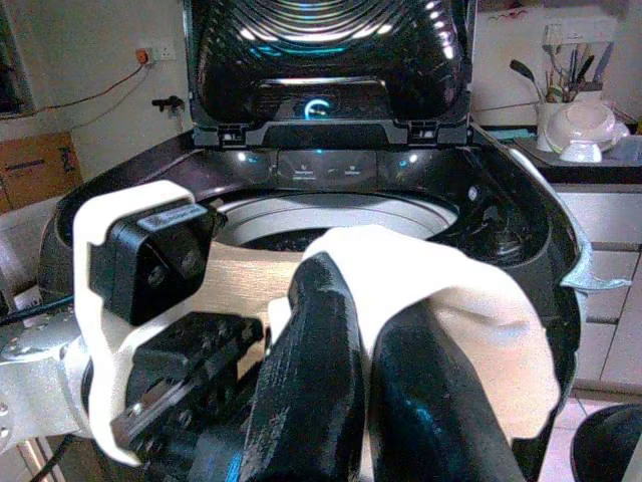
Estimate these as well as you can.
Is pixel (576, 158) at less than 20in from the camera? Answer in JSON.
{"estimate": false}
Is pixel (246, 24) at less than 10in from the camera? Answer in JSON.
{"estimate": false}
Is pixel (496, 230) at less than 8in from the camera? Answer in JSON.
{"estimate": false}
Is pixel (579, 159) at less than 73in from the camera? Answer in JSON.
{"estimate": true}
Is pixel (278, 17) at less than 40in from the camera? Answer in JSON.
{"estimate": true}
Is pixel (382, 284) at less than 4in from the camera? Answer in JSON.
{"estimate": true}
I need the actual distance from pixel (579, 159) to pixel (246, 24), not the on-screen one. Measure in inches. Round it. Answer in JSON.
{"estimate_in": 31}
